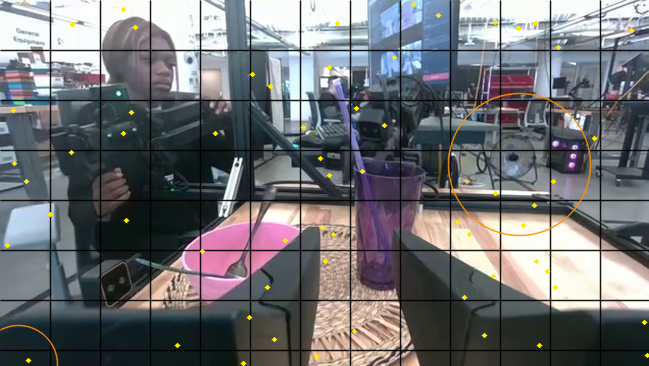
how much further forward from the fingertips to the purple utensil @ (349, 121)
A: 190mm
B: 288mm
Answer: B: 288mm
